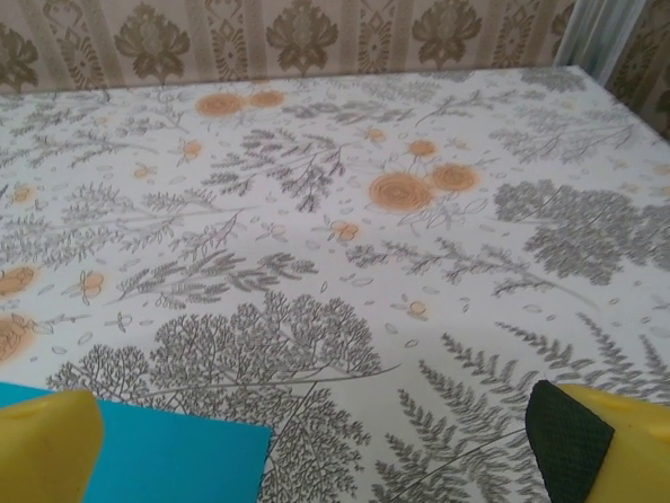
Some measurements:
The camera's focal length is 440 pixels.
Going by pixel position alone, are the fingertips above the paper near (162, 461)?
Yes.
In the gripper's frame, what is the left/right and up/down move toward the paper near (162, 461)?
Left 6.1 centimeters / down 8.3 centimeters.
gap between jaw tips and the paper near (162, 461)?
11.5 centimeters.
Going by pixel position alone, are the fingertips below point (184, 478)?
No.
